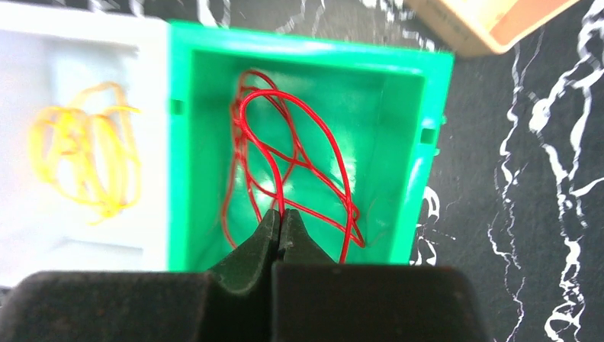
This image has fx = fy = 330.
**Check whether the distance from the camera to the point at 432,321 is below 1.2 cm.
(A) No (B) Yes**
A

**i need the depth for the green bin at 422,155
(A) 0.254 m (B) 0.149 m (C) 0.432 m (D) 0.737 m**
B

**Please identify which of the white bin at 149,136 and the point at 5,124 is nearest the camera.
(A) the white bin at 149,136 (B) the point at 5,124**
A

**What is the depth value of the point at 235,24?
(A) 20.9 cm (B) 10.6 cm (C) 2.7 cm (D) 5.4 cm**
A

